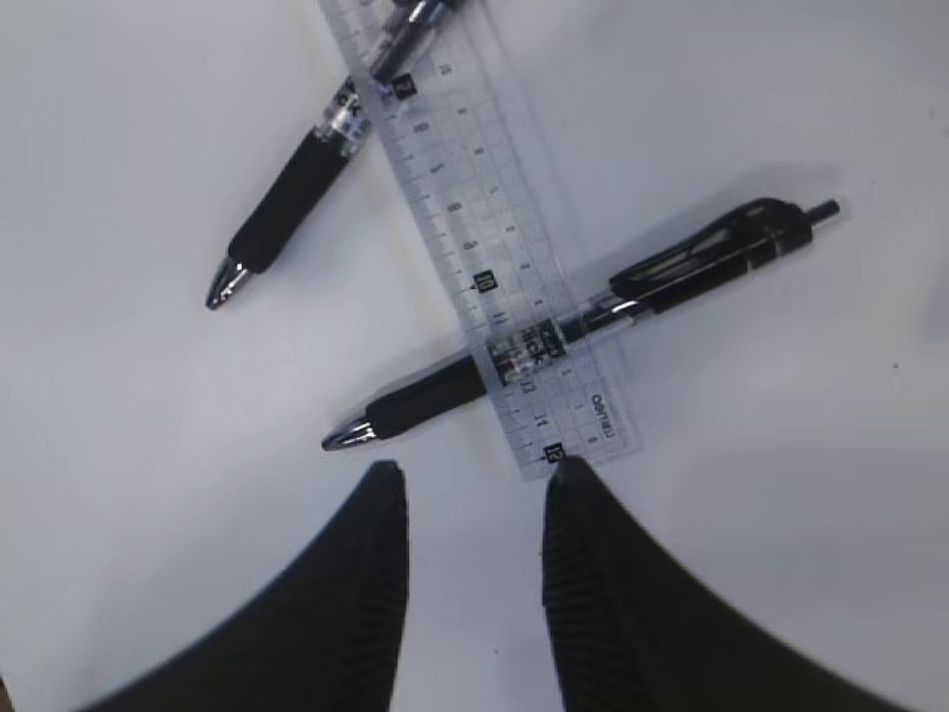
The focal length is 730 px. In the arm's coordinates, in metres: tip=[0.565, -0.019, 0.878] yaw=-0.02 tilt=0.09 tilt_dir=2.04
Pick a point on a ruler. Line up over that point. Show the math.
Ruler: at (439, 122)
Going straight down, the gripper lands at: (476, 327)
Gap right in the image ≈ -0.010 m
Gap up in the image ≈ 0.052 m
Image right, in the arm's axes = (cos(yaw), sin(yaw)) = (cos(-0.02), sin(-0.02)) = (1.000, -0.020)
Image up, in the arm's axes = (-sin(yaw), cos(yaw)) = (0.020, 1.000)
Move = gap right * image right + gap up * image up = -0.010 * (1.000, -0.020) + 0.052 * (0.020, 1.000) = (-0.009, 0.052) m
Goal = tip + move = (0.565, -0.019) + (-0.009, 0.052) = (0.556, 0.033) m
Length of the move = sqrt((-0.009)^2 + 0.052^2) = 0.053 m
Lined up before moving (within 0.02 m)? 0.053 >= 0.02, so no
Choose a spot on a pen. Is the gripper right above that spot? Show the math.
Pen: at (768, 229)
Going straight down, the gripper lands at: (476, 327)
Gap right in the image ≈ 0.072 m
Gap up in the image ≈ 0.026 m
Image right, in the arm's axes = (cos(yaw), sin(yaw)) = (cos(-0.02), sin(-0.02)) = (1.000, -0.020)
Image up, in the arm's axes = (-sin(yaw), cos(yaw)) = (0.020, 1.000)
Move = gap right * image right + gap up * image up = 0.072 * (1.000, -0.020) + 0.026 * (0.020, 1.000) = (0.073, 0.025) m
Goal = tip + move = (0.565, -0.019) + (0.073, 0.025) = (0.638, 0.006) m
Length of the move = sqrt(0.073^2 + 0.025^2) = 0.077 m
Lined up (within 0.02 m)? 0.077 >= 0.02, so no
